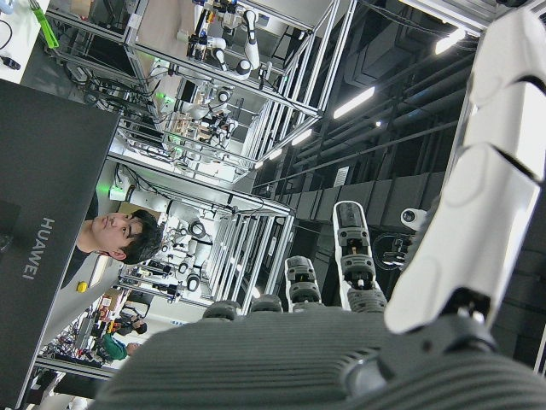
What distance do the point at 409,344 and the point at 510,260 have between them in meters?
0.033

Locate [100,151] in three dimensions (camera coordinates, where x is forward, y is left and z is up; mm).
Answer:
(710, 312, 101)

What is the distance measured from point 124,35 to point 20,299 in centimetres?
191.5

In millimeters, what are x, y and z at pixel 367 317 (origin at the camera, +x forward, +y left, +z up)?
(130, -31, -36)

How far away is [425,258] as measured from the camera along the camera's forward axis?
0.105 metres

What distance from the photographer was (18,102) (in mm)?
697

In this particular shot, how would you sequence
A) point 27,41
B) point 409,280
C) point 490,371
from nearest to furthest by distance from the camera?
point 490,371 → point 409,280 → point 27,41

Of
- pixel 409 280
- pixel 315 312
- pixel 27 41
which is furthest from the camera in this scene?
pixel 27 41

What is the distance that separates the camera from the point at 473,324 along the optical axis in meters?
0.089

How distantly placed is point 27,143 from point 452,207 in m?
0.764

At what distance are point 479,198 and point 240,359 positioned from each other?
0.076 m

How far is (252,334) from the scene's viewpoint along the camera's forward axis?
4.71 inches

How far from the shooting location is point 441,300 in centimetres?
9.6

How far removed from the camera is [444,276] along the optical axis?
98 mm

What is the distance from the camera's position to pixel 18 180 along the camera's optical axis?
68.1 centimetres

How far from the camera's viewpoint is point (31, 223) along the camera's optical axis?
676 millimetres

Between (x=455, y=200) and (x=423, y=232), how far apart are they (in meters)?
0.012

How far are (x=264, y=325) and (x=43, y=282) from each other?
26.79 inches

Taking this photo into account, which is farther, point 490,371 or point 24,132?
point 24,132

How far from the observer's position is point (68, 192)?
69.3 centimetres

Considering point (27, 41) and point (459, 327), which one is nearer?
point (459, 327)

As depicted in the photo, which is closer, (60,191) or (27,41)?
(60,191)

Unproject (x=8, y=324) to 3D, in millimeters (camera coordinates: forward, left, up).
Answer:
(663, 447, -196)
